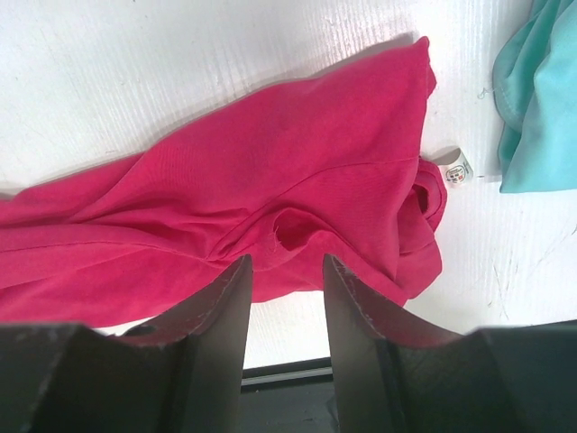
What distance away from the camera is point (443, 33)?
9.24 inches

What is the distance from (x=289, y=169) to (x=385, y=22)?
11.6 centimetres

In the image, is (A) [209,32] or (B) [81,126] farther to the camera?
(B) [81,126]

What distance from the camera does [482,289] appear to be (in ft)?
1.115

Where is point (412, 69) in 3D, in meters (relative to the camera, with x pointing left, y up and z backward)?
(-0.073, 0.091, -0.208)

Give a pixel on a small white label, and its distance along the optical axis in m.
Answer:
(456,168), 0.266 m

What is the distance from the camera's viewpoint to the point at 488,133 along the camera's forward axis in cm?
26.7

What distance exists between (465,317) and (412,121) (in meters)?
0.238

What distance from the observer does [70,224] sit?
0.288 meters

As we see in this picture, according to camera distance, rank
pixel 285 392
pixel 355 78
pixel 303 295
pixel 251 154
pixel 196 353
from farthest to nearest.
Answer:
pixel 285 392 → pixel 303 295 → pixel 251 154 → pixel 355 78 → pixel 196 353

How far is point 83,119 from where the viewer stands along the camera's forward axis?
265 mm

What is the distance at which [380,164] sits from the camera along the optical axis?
0.755 feet

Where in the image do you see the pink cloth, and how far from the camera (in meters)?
[270,170], 0.245 meters

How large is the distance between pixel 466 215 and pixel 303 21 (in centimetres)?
20.4

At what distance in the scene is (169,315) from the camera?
0.276 feet

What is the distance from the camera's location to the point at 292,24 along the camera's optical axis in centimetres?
23.3

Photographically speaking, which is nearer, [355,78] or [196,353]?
[196,353]

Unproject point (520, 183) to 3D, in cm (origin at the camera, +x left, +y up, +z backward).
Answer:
(-17.0, 2.8, -25.7)

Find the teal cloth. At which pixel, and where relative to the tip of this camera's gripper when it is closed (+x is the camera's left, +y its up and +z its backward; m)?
(542, 90), offset (-0.156, 0.097, -0.063)

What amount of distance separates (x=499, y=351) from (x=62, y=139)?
0.320 meters
